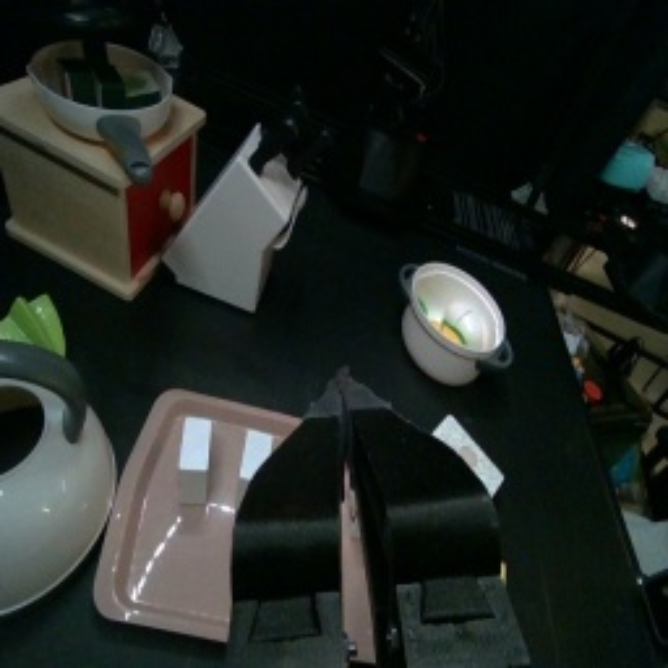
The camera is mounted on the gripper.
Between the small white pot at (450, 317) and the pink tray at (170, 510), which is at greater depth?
The small white pot.
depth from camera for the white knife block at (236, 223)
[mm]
456 mm.
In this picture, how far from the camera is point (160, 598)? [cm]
31.0 cm.
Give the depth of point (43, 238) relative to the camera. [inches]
18.7 in.
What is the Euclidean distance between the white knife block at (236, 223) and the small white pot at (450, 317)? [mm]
316 mm.
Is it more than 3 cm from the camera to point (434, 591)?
Yes.
